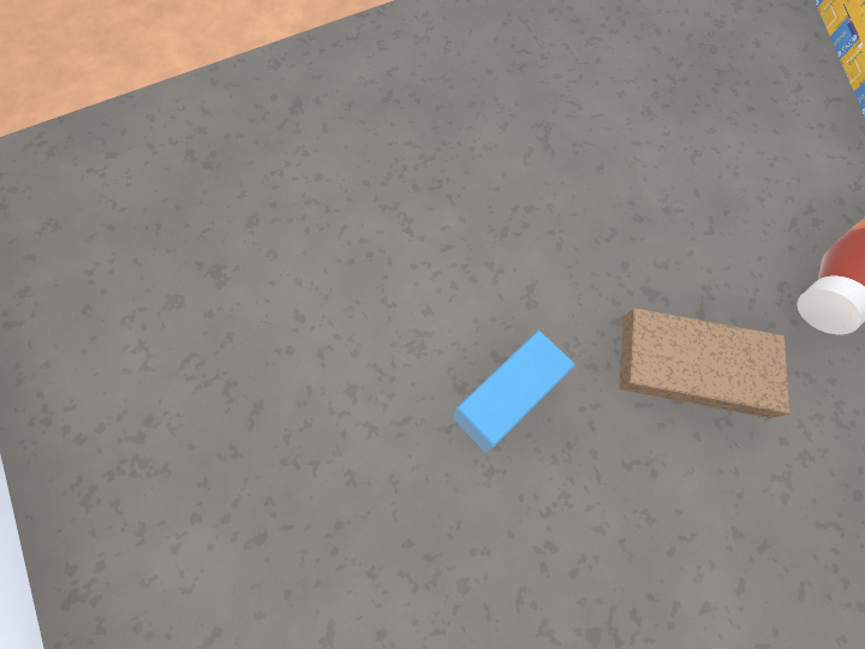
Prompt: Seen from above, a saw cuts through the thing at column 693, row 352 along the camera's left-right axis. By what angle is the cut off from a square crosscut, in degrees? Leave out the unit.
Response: 83

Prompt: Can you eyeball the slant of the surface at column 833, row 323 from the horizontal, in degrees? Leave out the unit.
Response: 90

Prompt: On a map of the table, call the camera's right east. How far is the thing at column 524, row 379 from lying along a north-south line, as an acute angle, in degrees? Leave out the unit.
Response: 43

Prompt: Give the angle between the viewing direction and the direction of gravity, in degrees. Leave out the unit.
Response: 20

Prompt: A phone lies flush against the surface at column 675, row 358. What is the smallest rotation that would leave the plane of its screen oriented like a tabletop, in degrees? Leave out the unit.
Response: 0

